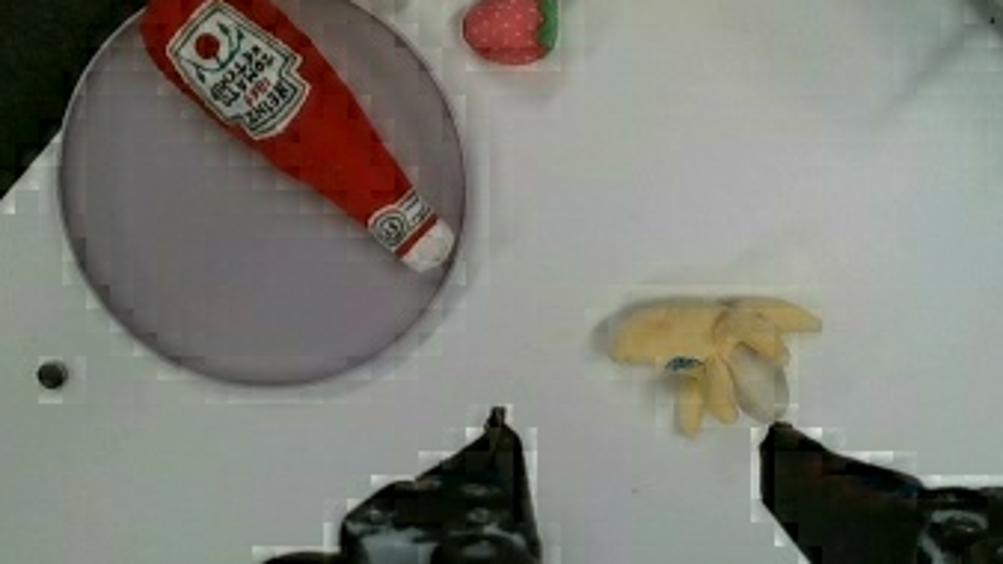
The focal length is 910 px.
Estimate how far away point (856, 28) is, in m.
0.618
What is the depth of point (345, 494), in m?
0.587
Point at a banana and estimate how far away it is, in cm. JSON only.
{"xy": [713, 345], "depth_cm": 58.7}
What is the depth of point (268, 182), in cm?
58.6
